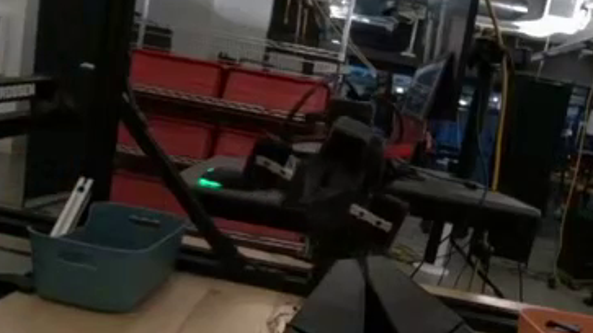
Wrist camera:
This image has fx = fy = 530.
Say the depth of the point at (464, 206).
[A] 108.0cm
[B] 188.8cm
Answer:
A
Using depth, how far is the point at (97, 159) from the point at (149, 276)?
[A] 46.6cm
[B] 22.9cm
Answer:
B
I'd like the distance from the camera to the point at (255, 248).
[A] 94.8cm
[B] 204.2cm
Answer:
A
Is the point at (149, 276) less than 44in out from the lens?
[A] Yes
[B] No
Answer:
A
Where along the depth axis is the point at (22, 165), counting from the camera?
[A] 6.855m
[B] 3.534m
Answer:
B
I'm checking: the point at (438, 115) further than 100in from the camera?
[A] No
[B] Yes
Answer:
A
